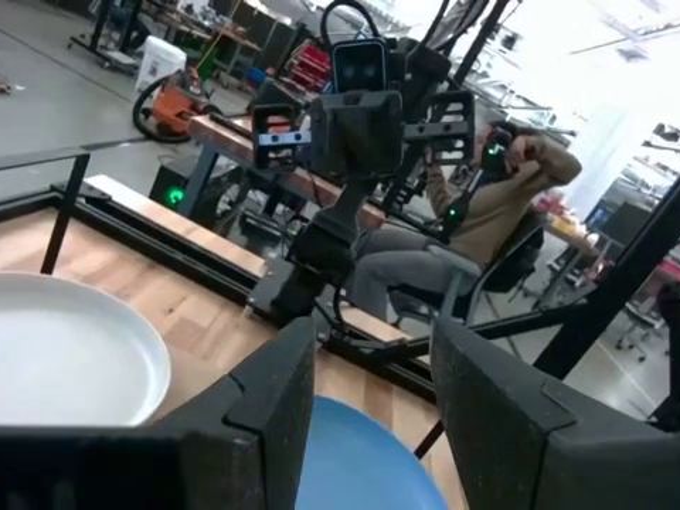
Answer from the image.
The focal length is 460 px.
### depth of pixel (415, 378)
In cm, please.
66.1 centimetres, roughly.

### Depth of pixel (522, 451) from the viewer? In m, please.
The depth is 0.066 metres.

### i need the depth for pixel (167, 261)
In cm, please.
Roughly 63.5 centimetres.

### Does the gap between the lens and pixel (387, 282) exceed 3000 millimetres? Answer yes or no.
no

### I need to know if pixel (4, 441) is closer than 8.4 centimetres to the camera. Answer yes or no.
yes

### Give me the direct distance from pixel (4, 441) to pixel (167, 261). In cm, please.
They're about 63.8 centimetres apart.

